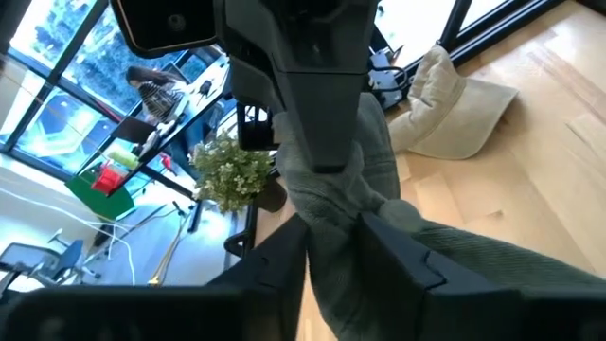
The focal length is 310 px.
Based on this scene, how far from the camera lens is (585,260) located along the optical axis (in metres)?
0.314

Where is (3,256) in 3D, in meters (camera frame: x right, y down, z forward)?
(-3.276, 0.893, 3.294)

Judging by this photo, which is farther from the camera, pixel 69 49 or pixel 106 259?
pixel 106 259

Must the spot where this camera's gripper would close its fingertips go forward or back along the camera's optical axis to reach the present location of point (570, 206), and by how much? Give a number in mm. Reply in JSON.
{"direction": "forward", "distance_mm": 237}

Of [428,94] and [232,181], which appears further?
[232,181]

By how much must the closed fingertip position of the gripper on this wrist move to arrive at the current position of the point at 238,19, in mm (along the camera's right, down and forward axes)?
(-37, -82, 14)

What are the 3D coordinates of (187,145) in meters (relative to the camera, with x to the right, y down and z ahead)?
(-1.111, -0.265, 2.863)

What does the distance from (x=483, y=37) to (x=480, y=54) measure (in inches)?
1.17

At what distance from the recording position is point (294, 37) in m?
0.109

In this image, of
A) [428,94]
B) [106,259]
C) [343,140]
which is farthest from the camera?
[106,259]

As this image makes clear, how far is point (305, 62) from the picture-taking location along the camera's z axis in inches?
4.21

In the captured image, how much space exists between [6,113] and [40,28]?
1.040 meters

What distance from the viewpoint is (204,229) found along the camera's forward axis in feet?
9.248

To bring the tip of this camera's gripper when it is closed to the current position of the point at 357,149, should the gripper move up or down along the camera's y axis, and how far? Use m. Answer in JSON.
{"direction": "up", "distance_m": 0.028}

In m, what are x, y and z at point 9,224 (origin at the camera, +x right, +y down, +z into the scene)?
(-3.381, 0.586, 3.471)

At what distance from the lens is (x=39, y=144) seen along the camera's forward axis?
342.5cm

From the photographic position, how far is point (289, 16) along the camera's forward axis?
0.109 m

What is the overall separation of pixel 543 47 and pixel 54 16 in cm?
383.7

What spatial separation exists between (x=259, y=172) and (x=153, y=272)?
287.1 cm

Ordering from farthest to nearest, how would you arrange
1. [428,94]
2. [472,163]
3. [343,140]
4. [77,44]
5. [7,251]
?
[7,251], [77,44], [428,94], [472,163], [343,140]

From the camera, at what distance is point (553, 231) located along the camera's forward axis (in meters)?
0.345

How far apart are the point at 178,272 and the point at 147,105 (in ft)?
4.805

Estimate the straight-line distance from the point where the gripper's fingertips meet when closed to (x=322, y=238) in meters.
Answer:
0.006

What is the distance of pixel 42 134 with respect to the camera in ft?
11.095

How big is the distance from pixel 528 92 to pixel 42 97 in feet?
13.718

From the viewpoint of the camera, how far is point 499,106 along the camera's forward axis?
0.431 m
